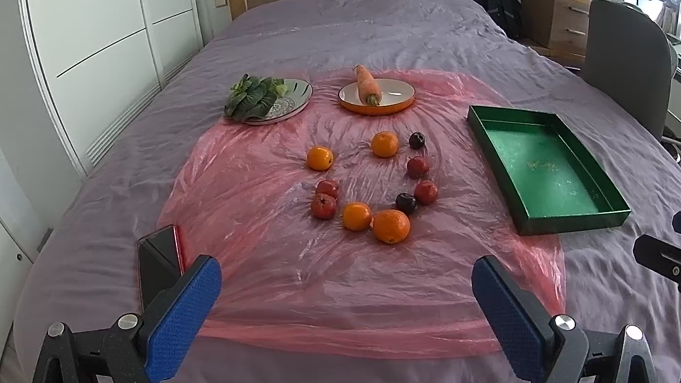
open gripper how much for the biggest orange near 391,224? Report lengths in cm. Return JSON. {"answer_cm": 4.6}
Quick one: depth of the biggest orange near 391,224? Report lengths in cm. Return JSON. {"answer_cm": 34.9}
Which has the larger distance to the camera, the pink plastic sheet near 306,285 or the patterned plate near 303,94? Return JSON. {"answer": "patterned plate"}
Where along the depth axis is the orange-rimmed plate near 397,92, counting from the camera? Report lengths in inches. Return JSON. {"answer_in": 26.0}
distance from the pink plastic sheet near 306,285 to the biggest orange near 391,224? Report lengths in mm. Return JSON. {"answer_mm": 123}
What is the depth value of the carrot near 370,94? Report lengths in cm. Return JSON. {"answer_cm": 59.8}
